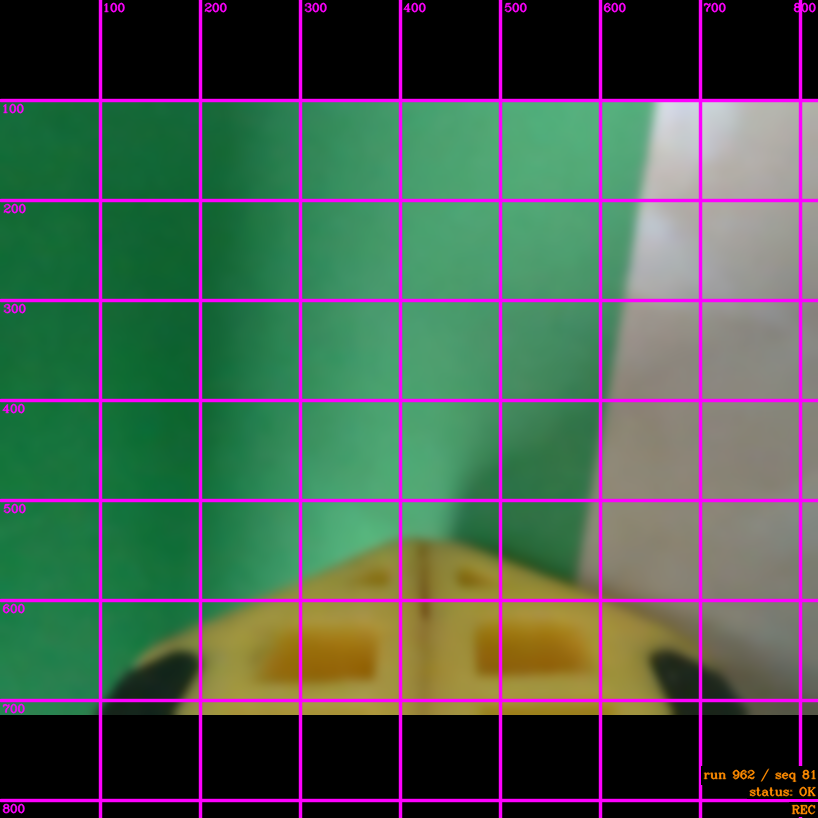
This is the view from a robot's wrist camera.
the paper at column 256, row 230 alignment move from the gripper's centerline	3 cm to the left, 4 cm up
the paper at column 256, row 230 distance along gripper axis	3 cm
